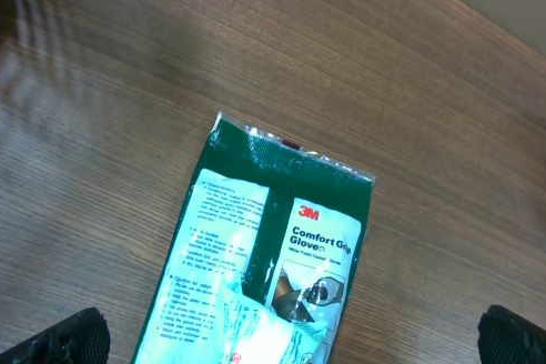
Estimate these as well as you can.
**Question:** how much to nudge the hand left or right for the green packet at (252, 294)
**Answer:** Left: 3.2cm

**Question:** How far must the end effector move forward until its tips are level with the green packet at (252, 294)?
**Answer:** 12.0cm

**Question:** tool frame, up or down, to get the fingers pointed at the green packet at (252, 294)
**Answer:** Down

